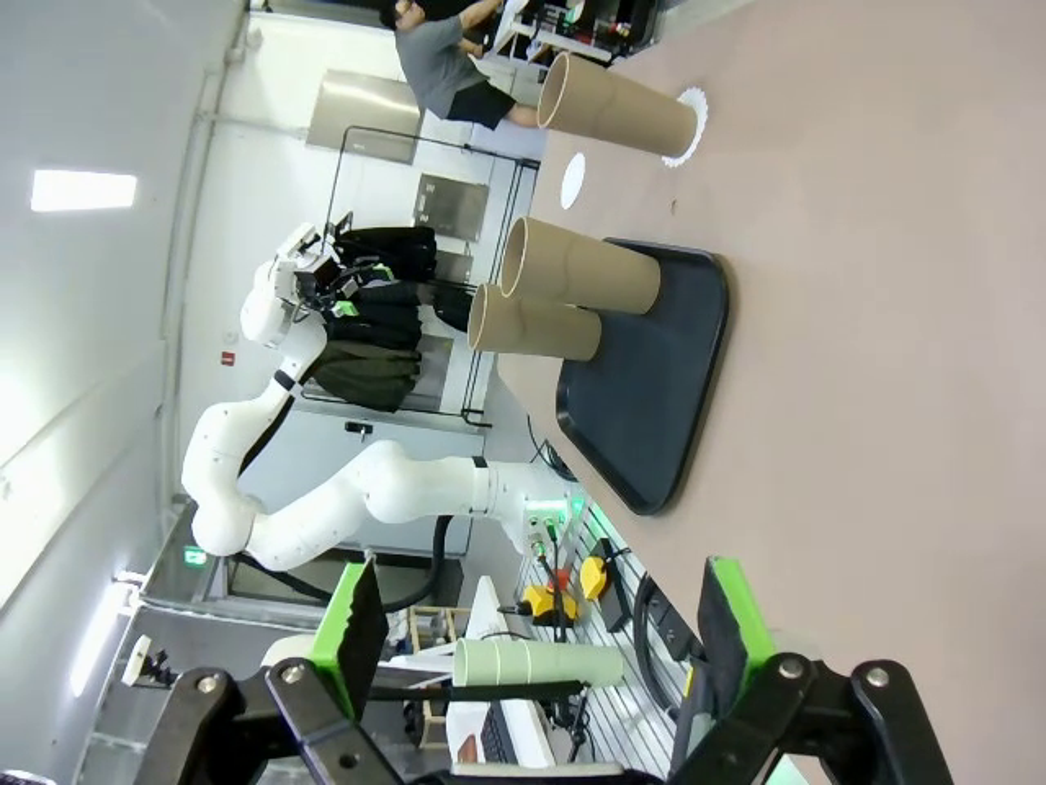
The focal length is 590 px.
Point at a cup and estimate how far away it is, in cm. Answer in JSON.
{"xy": [561, 265], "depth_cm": 57.1}
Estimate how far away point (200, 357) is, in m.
3.965
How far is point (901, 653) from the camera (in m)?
0.276
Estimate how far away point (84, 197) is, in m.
2.068
